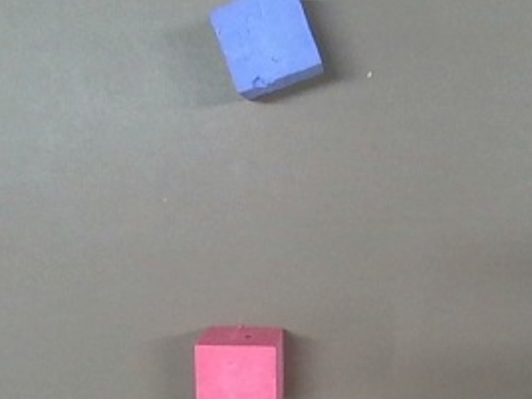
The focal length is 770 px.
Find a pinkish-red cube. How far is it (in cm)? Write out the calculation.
Location: (237, 374)
Opposite edges: (195, 375), (284, 375)
Span in pixels = 284 - 195 = 89 px
Actual span ≈ 6.5 cm
Distance from the camera = focal length * actual span / span in pixels = 770 * 6.5 / 89 = 56.2 cm
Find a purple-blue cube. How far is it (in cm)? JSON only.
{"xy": [266, 38], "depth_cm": 51.9}
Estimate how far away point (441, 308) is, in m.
0.61
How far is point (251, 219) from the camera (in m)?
0.60
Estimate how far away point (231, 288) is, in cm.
61.1
